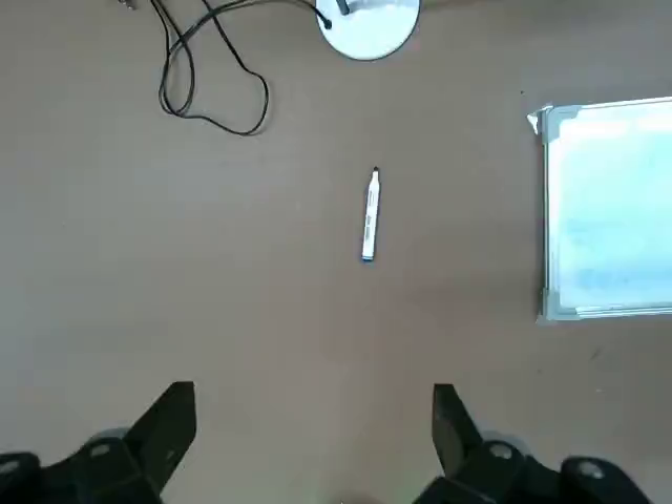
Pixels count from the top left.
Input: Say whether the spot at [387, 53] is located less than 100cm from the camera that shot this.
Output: yep
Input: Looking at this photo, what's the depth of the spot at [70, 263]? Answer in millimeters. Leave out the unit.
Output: 654
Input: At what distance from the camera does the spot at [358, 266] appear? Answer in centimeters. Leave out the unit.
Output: 61.2
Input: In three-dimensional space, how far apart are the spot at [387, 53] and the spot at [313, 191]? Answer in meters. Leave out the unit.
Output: 0.217
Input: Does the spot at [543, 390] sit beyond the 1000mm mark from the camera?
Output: nope
